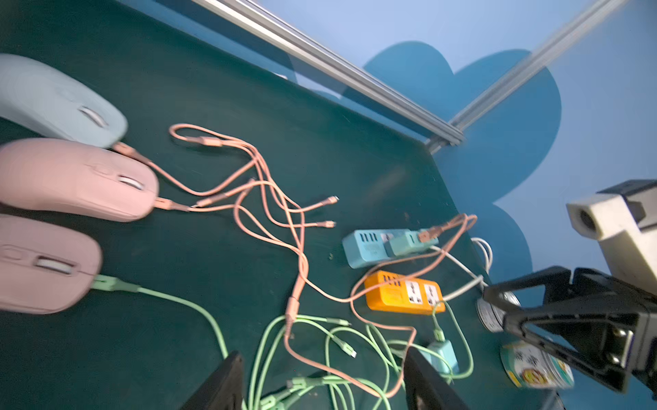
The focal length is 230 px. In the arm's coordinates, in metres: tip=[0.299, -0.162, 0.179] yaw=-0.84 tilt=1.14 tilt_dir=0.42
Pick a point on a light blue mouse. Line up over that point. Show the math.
Light blue mouse: at (52, 102)
Where the gripper would land: (224, 367)
Error right in the picture: about -0.196 m
Error up in the picture: about 0.185 m
Picture right, in the arm's axes = (cos(yaw), sin(yaw)) = (cos(-0.84), sin(-0.84)) = (0.667, -0.745)
Picture up, in the arm's axes = (-sin(yaw), cos(yaw)) = (0.745, 0.667)
Move = error right * picture right + error up * picture up = -0.196 * (0.667, -0.745) + 0.185 * (0.745, 0.667) = (0.007, 0.269) m
Goal = tip + move = (0.299, -0.162) + (0.007, 0.269) = (0.306, 0.107) m
Length of the move = sqrt(0.007^2 + 0.269^2) = 0.269 m
Already lined up (within 0.02 m)? 0.269 >= 0.02, so no
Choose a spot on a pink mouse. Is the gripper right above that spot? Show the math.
Pink mouse: at (75, 181)
Where the gripper would land: (224, 367)
Error right in the picture: about -0.149 m
Error up in the picture: about 0.116 m
Picture right, in the arm's axes = (cos(yaw), sin(yaw)) = (cos(-0.84), sin(-0.84)) = (0.667, -0.745)
Picture up, in the arm's axes = (-sin(yaw), cos(yaw)) = (0.745, 0.667)
Move = error right * picture right + error up * picture up = -0.149 * (0.667, -0.745) + 0.116 * (0.745, 0.667) = (-0.013, 0.188) m
Goal = tip + move = (0.299, -0.162) + (-0.013, 0.188) = (0.286, 0.026) m
Length of the move = sqrt((-0.013)^2 + 0.188^2) = 0.188 m
Lined up (within 0.02 m)? 0.188 >= 0.02, so no
